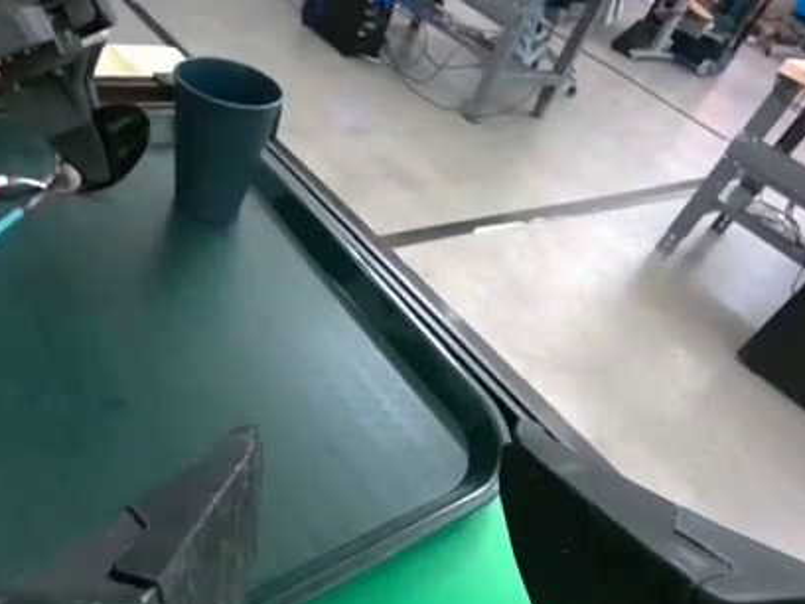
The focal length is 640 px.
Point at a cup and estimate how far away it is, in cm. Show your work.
Location: (231, 107)
Endpoints: (227, 60), (227, 222)
Apparent size = 222 - 60 = 162 px
True size: about 12.6 cm
Depth = focal length * true size / apparent size = 640 * 12.6 / 162 = 49.8 cm
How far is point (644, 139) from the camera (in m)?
3.935
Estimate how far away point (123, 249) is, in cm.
47.1
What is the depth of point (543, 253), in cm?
254.1
